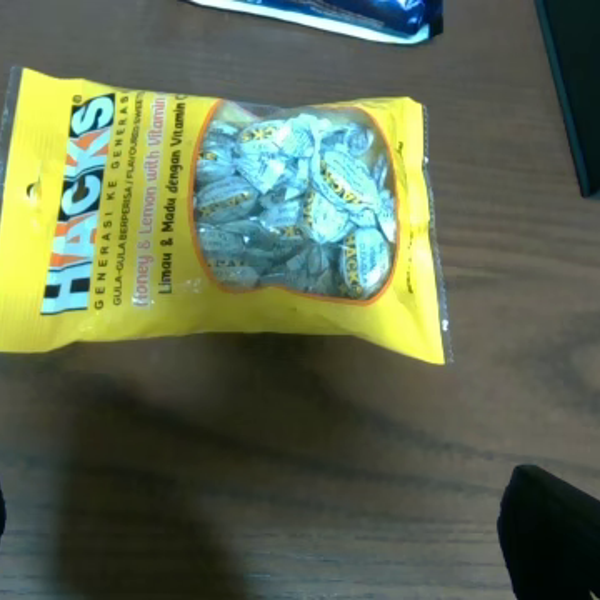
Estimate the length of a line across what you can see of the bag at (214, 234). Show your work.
Real span ~ 8.6 cm
Opposite edges: (212, 331), (218, 100)
Span in pixels = sqrt((218 - 212)**2 + (331 - 100)**2) = 231 px
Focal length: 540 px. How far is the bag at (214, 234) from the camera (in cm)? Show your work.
Distance = focal length * real span / span in pixels = 540 * 8.6 / 231 = 20.1 cm
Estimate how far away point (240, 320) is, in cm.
18.7
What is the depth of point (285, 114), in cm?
20.2
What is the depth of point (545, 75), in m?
0.27
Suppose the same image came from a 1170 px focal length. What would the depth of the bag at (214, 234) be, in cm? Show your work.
Distance = focal length * real span / span in pixels = 1170 * 8.6 / 231 = 43.6 cm
